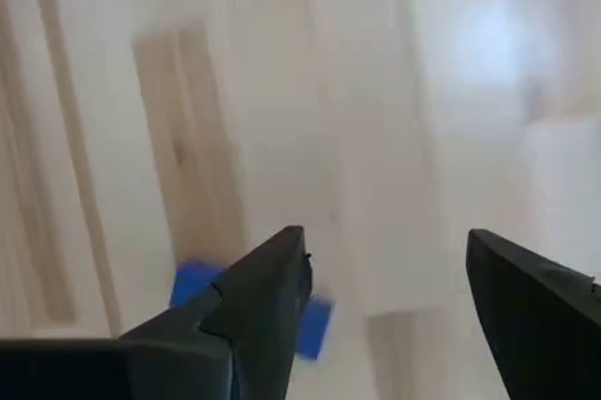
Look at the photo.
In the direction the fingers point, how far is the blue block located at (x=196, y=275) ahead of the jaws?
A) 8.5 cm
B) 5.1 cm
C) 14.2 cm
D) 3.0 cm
A
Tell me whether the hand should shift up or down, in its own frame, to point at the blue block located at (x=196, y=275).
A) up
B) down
B
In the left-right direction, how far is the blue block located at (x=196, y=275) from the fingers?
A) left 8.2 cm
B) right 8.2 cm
A
